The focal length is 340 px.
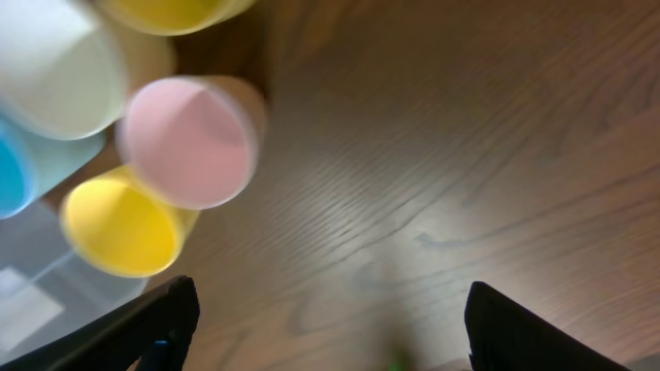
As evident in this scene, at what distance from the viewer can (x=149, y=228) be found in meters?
0.226

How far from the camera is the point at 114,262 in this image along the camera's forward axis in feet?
0.744

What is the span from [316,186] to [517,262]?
19.9cm

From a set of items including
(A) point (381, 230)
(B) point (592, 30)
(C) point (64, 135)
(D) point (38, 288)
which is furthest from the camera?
(D) point (38, 288)

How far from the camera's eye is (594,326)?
0.335 m

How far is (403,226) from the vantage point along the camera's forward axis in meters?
0.298

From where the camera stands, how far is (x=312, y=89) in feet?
0.825

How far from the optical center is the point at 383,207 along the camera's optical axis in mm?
291

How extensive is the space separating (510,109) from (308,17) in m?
0.163

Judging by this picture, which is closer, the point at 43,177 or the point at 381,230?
the point at 43,177

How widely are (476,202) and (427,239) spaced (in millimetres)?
54

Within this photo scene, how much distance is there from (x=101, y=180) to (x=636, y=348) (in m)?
0.509

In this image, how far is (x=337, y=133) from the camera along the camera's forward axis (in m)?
0.265

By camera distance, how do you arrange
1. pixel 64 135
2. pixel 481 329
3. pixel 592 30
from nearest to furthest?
pixel 481 329, pixel 64 135, pixel 592 30

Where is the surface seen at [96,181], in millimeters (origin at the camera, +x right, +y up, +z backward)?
(-140, 1, -202)

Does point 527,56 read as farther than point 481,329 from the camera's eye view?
Yes

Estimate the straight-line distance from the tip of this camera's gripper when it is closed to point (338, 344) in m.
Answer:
0.309

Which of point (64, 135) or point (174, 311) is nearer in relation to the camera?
point (174, 311)

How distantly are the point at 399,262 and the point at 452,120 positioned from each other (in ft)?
0.457

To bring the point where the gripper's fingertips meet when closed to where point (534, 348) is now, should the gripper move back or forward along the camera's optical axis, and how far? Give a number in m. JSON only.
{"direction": "back", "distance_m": 0.034}

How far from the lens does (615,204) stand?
277 mm

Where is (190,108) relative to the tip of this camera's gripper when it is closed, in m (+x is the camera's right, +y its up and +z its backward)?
(-0.073, 0.075, -0.083)

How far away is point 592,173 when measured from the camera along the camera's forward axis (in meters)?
0.267

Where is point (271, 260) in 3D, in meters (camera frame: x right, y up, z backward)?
(-0.053, -0.074, -0.323)

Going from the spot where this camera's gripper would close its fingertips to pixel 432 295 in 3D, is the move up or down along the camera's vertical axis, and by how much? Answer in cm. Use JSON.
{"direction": "down", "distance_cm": 7.5}

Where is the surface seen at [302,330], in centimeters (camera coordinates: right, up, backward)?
(-2.6, -15.9, -36.2)

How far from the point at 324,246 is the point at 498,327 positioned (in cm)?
24.5
